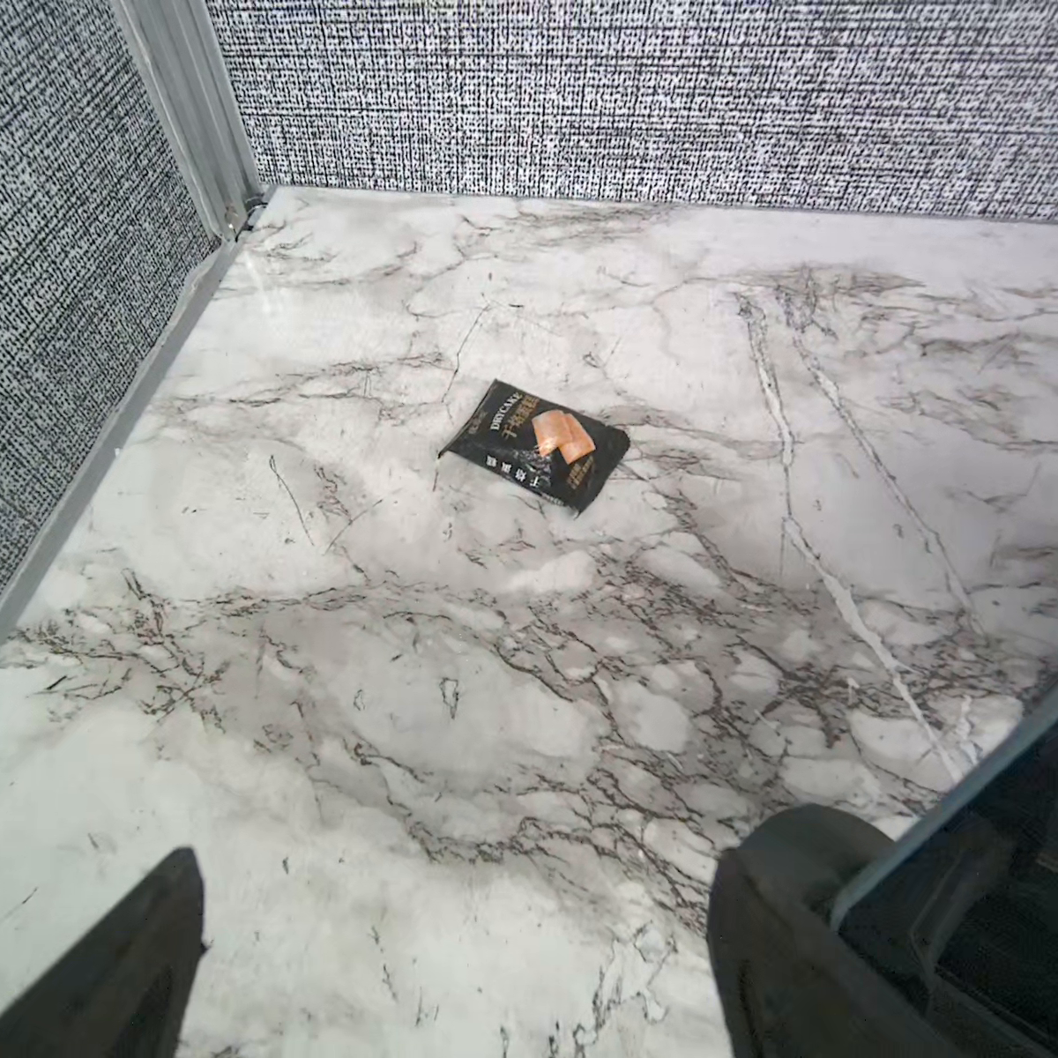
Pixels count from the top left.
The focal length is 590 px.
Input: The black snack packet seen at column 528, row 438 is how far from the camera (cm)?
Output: 27.7 cm
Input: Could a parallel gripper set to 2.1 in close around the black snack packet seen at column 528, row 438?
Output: yes
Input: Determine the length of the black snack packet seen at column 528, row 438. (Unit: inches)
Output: 2.8 in
